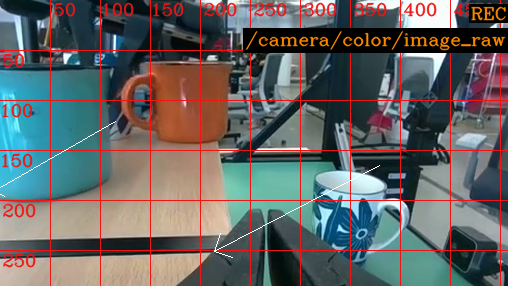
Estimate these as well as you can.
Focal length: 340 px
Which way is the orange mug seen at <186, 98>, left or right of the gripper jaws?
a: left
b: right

a

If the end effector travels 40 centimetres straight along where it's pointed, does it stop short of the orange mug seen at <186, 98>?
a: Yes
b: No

b

